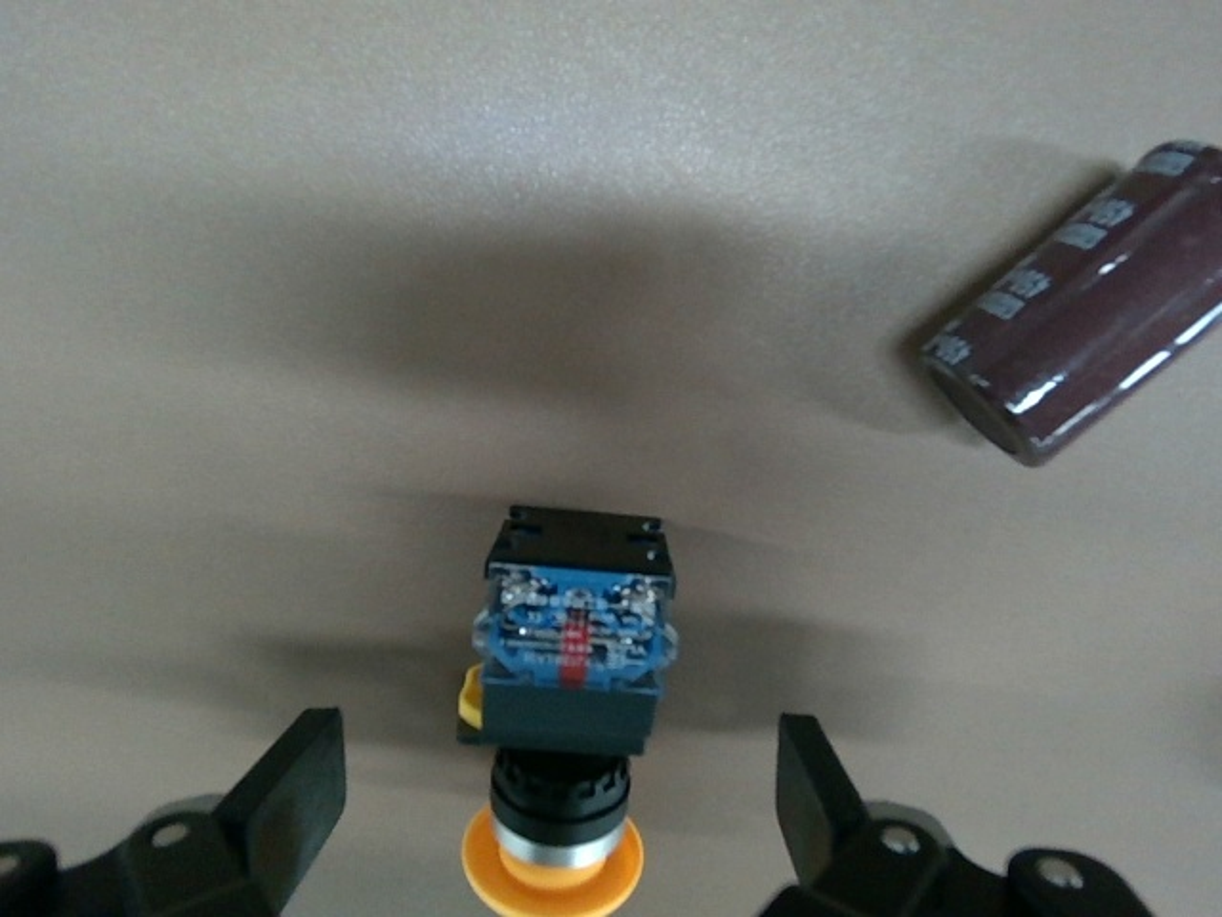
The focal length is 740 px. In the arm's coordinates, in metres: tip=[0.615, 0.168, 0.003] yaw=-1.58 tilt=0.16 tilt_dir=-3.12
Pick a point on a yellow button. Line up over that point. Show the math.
Yellow button: at (568, 717)
Spot straight below the gripper: (567, 730)
Gap right in the picture ≈ 0.002 m
Gap up in the picture ≈ 0.019 m
Picture right, in the arm's axes = (cos(yaw), sin(yaw)) = (cos(-1.58), sin(-1.58)) = (-0.009, -1.000)
Picture up, in the arm's axes = (-sin(yaw), cos(yaw)) = (1.000, -0.009)
Move = gap right × picture right + gap up × picture up = 0.002 × (-0.009, -1.000) + 0.019 × (1.000, -0.009) = (0.019, -0.002) m
New position = tip + move = (0.615, 0.168) + (0.019, -0.002) = (0.634, 0.166) m
Length of the move = √(0.019² + (-0.002)²) = 0.019 m
Lined up before the move (within 0.02 m)? 0.019 < 0.02, so yes
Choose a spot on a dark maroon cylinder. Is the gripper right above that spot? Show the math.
Dark maroon cylinder: at (1077, 297)
Spot straight below the gripper: (567, 730)
Gap right in the picture ≈ 0.087 m
Gap up in the picture ≈ 0.095 m
Picture right, in the arm's axes = (cos(yaw), sin(yaw)) = (cos(-1.58), sin(-1.58)) = (-0.009, -1.000)
Picture up, in the arm's axes = (-sin(yaw), cos(yaw)) = (1.000, -0.009)
Move = gap right × picture right + gap up × picture up = 0.087 × (-0.009, -1.000) + 0.095 × (1.000, -0.009) = (0.094, -0.088) m
New position = tip + move = (0.615, 0.168) + (0.094, -0.088) = (0.709, 0.080) m
Length of the move = √(0.094² + (-0.088)²) = 0.129 m
Lined up (within 0.02 m)? 0.129 ≥ 0.02, so no
